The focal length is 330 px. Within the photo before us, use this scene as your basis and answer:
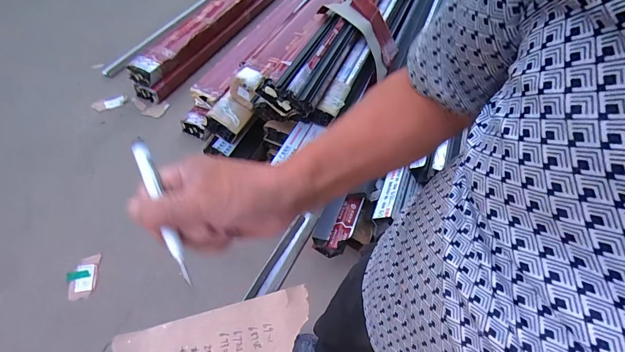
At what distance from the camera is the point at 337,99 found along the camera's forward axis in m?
1.19

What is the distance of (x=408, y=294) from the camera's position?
30.9 cm

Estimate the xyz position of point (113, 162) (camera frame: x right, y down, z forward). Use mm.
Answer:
(-867, -60, 1418)

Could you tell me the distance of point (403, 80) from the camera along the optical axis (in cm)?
34.9

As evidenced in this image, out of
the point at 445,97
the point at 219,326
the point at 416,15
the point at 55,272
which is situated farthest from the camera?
the point at 416,15

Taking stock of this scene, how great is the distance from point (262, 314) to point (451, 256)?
0.27 metres

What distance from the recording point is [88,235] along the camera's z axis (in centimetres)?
125.0

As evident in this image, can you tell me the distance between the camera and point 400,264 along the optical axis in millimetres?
339

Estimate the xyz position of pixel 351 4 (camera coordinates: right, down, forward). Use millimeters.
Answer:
(177, -781, 1480)

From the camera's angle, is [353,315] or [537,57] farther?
[353,315]

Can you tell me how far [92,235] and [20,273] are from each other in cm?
23.0

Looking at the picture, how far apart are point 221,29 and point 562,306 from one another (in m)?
2.05

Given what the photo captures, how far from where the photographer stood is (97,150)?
143.5 centimetres

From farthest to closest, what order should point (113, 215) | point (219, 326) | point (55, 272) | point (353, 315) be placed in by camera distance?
1. point (113, 215)
2. point (55, 272)
3. point (353, 315)
4. point (219, 326)

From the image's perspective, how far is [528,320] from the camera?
20.4cm

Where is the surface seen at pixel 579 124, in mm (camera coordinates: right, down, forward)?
(130, -25, 158)

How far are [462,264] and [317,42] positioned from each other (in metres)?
1.15

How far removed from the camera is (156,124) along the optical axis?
1560 millimetres

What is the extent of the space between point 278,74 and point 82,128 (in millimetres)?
1011

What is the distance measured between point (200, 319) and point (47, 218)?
48.93 inches

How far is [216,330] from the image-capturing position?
39.8cm

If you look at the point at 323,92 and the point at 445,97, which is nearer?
the point at 445,97
